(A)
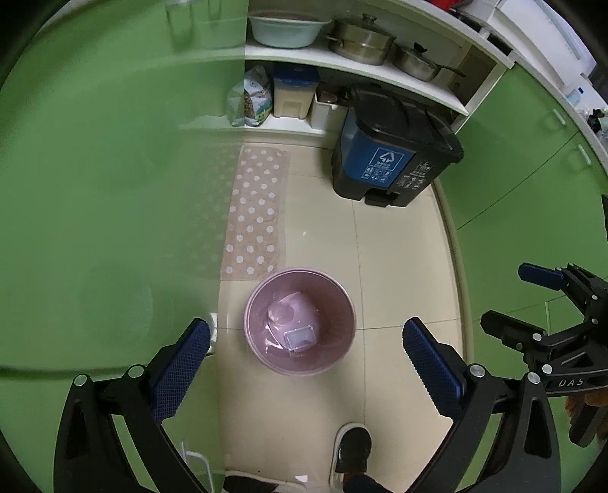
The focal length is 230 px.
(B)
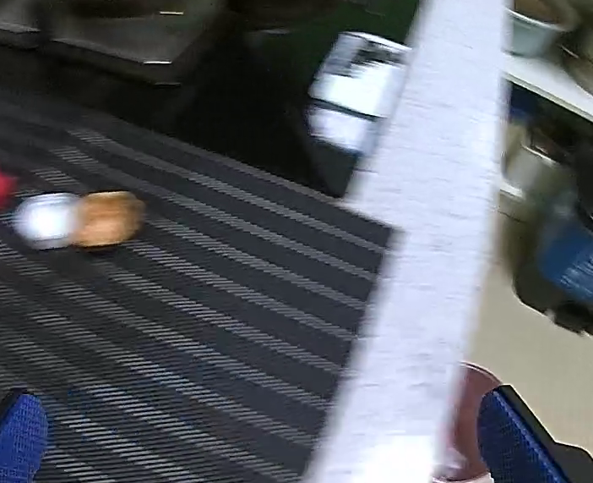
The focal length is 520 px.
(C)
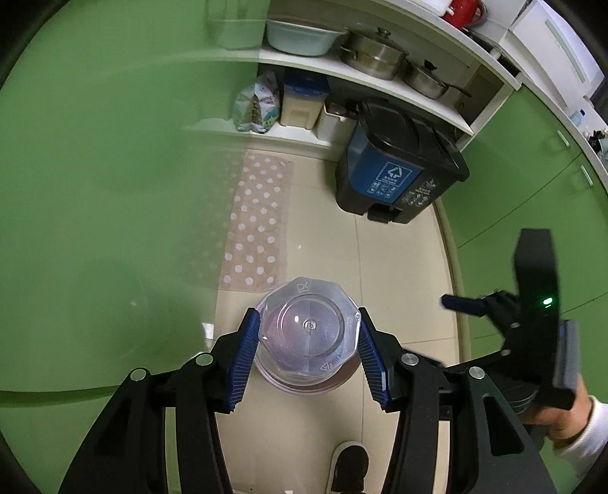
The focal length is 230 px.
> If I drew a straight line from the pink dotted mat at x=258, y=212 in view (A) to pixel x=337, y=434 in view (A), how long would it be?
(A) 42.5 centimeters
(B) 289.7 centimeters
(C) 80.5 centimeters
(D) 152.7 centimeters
C
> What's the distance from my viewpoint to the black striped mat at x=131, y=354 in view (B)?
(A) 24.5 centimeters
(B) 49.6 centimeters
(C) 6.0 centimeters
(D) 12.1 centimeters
A
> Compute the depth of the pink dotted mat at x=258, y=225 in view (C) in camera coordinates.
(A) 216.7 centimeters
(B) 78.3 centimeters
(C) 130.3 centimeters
B
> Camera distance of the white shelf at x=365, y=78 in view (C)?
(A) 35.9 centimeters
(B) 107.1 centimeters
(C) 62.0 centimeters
C
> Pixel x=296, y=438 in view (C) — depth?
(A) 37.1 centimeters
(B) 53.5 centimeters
B
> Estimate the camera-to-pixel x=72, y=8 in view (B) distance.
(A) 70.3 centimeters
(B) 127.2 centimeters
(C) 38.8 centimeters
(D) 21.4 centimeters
C
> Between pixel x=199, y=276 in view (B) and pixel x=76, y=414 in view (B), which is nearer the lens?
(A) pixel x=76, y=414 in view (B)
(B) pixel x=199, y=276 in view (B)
A
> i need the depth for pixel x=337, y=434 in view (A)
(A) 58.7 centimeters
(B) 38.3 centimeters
A
